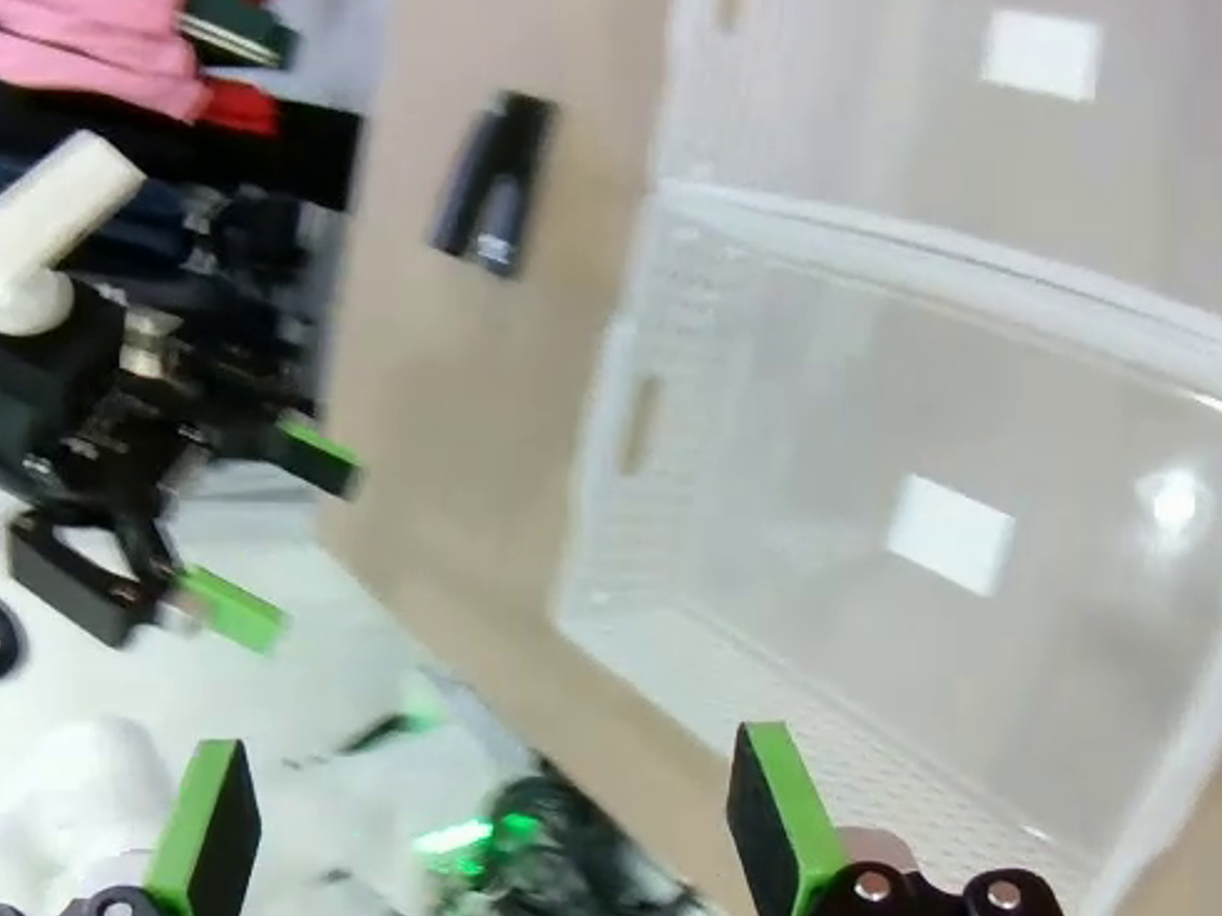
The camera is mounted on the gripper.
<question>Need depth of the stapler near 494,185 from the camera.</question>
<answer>I'd say 0.549 m.</answer>
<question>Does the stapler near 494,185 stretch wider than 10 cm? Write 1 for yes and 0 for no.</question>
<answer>0</answer>
